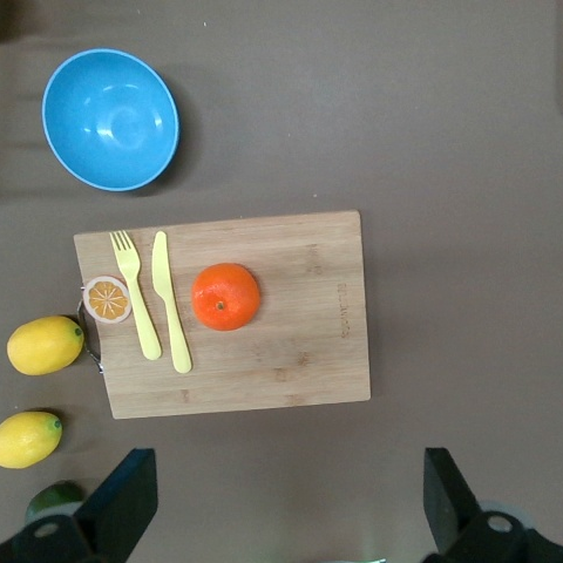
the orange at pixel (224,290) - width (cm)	7
